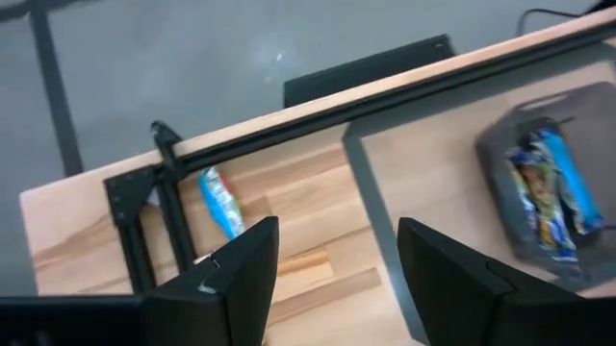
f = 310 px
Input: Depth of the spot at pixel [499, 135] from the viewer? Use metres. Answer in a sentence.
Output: From where the picture was taken, the spot at pixel [499, 135] is about 0.401m away.
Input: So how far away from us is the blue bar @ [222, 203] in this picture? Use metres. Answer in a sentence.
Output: The blue bar @ [222, 203] lies at roughly 0.369m from the camera.
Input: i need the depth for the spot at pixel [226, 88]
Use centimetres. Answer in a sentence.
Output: Along the camera's viewing axis, the spot at pixel [226, 88] is 128.7cm out.
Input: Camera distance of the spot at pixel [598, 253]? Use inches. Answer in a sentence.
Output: The spot at pixel [598, 253] sits 15.3in from the camera.
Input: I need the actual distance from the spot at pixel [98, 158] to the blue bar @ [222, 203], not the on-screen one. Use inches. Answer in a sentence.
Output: The estimated distance from the blue bar @ [222, 203] to the spot at pixel [98, 158] is 45.4in.
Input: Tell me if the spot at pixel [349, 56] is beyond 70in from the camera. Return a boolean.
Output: false
